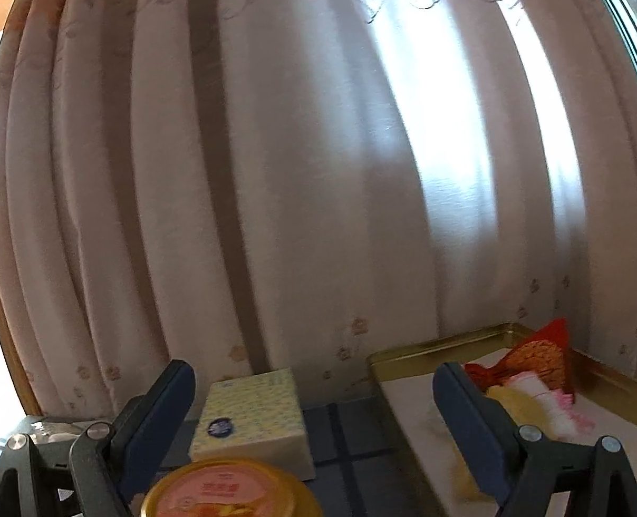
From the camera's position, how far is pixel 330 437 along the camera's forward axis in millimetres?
284

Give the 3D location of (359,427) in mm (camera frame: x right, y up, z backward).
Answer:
(42, -170, -295)

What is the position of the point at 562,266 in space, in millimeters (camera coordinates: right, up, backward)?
(341, -7, -361)

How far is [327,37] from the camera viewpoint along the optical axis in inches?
11.35

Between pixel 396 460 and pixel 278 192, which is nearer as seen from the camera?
pixel 396 460

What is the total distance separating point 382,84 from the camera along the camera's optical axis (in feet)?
1.009

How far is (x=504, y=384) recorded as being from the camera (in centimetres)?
22.4

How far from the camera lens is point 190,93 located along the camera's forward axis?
28.3 centimetres

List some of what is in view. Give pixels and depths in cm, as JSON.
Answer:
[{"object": "tissue box", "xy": [254, 417], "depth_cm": 24.2}, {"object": "red-orange cloth", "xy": [541, 354], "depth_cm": 23.8}, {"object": "white-pink cloth", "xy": [560, 412], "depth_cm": 16.5}, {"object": "round gold tin", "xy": [225, 512], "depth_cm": 13.7}, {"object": "yellow cloth", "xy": [515, 399], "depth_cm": 17.1}]

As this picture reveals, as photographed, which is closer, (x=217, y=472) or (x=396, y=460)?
(x=217, y=472)

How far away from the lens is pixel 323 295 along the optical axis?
33.9 cm

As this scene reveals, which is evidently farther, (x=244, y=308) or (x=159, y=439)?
(x=244, y=308)

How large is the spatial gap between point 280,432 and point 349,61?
352 mm

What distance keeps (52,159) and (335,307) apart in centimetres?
39.7

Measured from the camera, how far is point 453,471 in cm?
19.1

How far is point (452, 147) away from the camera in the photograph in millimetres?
336

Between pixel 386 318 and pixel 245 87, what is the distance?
0.291m

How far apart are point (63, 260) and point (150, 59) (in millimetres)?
258
